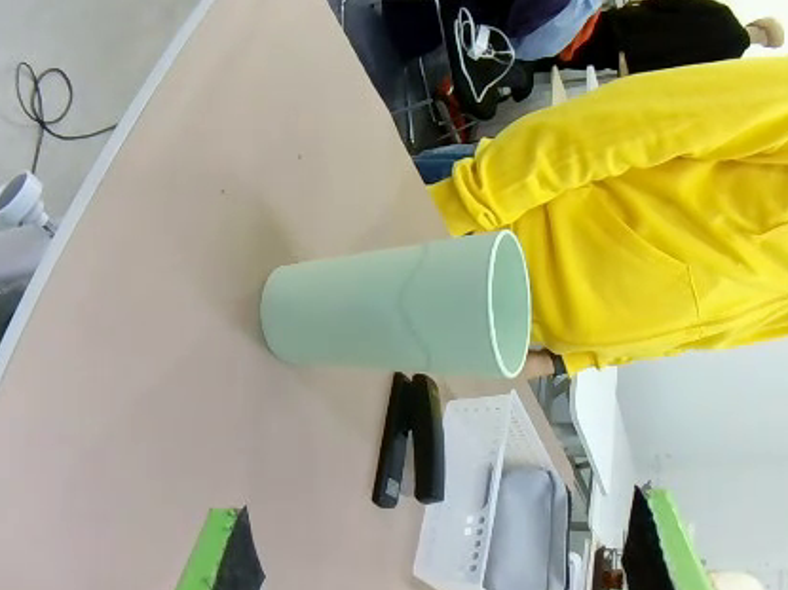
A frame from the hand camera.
Operator: How far does the cup extend at its longest in metres? Answer in JSON.
Robot: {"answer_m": 0.176}
Operator: Not the length, the width: how wide is the cup in metres? Answer in JSON.
Robot: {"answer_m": 0.072}
Operator: Taking depth into account, what's the distance between the basket at pixel (492, 437) and the cup at pixel (441, 306) in metres? Answer in JSON.
Robot: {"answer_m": 0.334}
